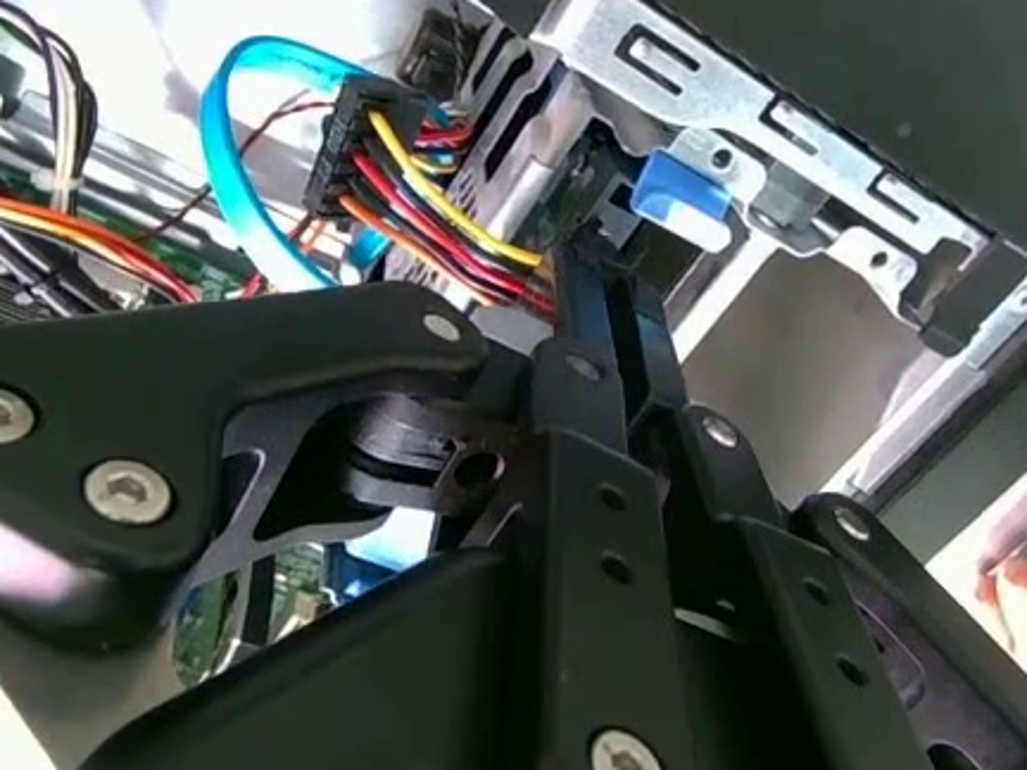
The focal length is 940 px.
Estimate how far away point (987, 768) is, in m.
0.096
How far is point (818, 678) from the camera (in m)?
0.081
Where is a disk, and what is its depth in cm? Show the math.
Pixel: (681, 200)
Opposite edges: (637, 175), (727, 223)
Size in the image = √((727 − 637)² + (223 − 175)²) = 102 px
Actual size ≈ 1.7 cm
Depth = focal length × actual size ÷ size in the image = 940 × 1.7 ÷ 102 = 15.7 cm
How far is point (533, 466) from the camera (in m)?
0.097
